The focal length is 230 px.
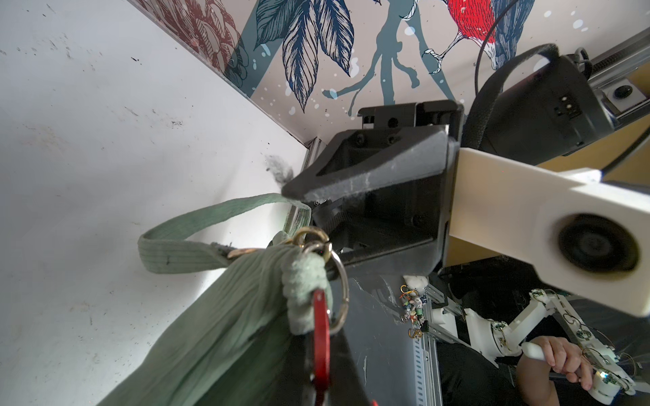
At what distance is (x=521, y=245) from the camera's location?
10.8cm

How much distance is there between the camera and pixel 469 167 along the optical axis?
122 millimetres

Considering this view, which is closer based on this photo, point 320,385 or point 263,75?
point 320,385

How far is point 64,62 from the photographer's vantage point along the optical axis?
359 mm

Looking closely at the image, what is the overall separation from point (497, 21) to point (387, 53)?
20.9 cm

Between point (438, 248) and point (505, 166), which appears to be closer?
point (505, 166)

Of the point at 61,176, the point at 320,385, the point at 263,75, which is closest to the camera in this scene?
the point at 320,385

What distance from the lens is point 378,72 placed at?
0.555 meters

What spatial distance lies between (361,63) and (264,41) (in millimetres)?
237

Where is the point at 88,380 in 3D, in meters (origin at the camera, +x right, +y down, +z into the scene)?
(-0.263, 0.193, 0.258)

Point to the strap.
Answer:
(183, 243)

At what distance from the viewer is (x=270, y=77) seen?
2.014 ft

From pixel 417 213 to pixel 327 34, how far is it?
524mm

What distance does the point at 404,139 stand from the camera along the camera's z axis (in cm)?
11.4

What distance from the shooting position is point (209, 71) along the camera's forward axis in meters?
0.544

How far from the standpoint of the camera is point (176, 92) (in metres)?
0.467

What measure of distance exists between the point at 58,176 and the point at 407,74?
658 mm

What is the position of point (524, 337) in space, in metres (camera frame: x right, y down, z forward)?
(0.705, 0.452, 0.790)
